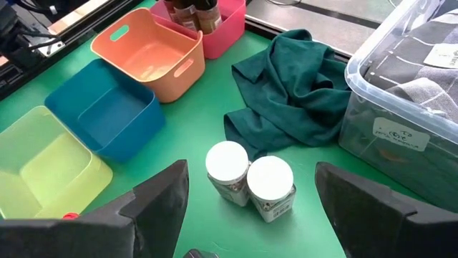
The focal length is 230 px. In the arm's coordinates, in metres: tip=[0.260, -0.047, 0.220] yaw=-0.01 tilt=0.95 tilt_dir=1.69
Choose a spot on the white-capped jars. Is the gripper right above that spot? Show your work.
White-capped jars: at (249, 178)
Spot straight below the gripper: (272, 240)
Gap right in the picture ≈ -0.014 m
Gap up in the picture ≈ 0.042 m
Picture right, in the arm's axes = (cos(yaw), sin(yaw)) = (cos(-0.01), sin(-0.01)) = (1.000, -0.010)
Picture up, in the arm's axes = (-sin(yaw), cos(yaw)) = (0.010, 1.000)
Move = gap right × picture right + gap up × picture up = -0.014 × (1.000, -0.010) + 0.042 × (0.010, 1.000) = (-0.014, 0.042) m
Goal = tip + move = (0.260, -0.047) + (-0.014, 0.042) = (0.246, -0.005) m
Distance to move = √((-0.014)² + 0.042²) = 0.044 m
Lined up (within 0.02 m)? 0.044 ≥ 0.02, so no
